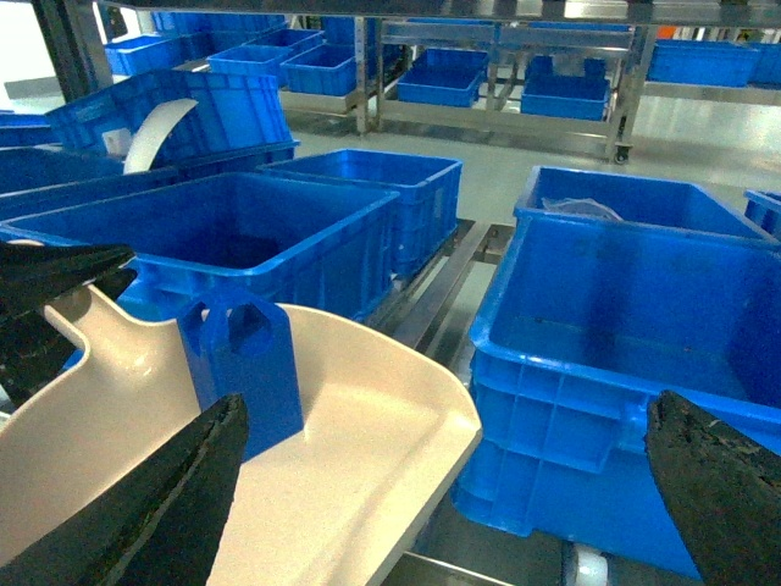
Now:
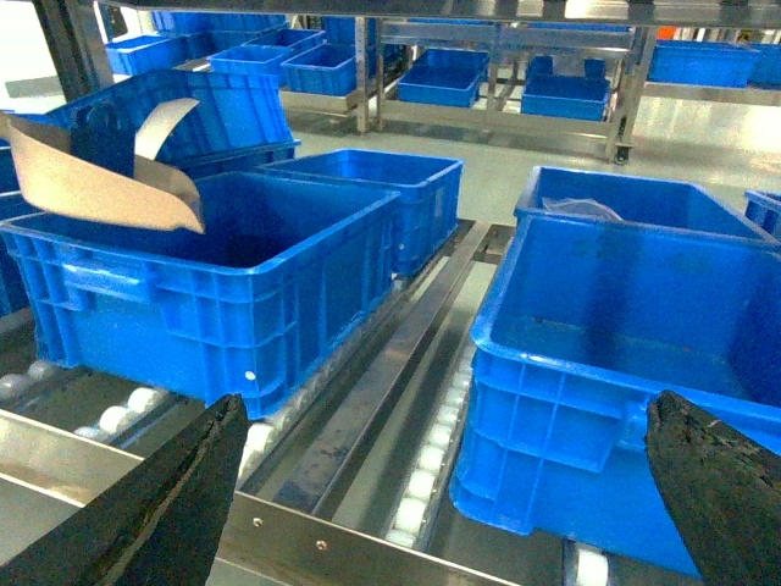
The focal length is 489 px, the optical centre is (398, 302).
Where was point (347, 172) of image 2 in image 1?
[346, 173]
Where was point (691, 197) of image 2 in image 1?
[690, 196]
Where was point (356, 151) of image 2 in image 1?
[356, 152]
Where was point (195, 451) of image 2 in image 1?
on the gripper
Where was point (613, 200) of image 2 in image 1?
[612, 200]
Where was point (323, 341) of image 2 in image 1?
hidden
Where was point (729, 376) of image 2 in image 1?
[729, 377]
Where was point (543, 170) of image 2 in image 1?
[543, 170]
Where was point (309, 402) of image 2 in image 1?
hidden
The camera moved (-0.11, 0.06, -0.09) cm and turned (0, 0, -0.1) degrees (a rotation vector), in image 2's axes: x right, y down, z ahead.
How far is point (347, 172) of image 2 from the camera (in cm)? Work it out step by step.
In image 1: (346, 173)
Lens distortion: small
With the camera's turn undone = (346, 173) rotated by (0, 0, 0.1) degrees = (346, 173)
Disparity in x = 346 - 347 = -1 px, too small to triangulate
Depth ~ 116.6 cm
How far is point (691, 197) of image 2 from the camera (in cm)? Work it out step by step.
In image 1: (690, 196)
Lens distortion: small
With the camera's turn undone = (690, 196) rotated by (0, 0, 0.1) degrees = (690, 197)
Disparity in x = 690 - 691 = -1 px, too small to triangulate
Depth ~ 101.3 cm
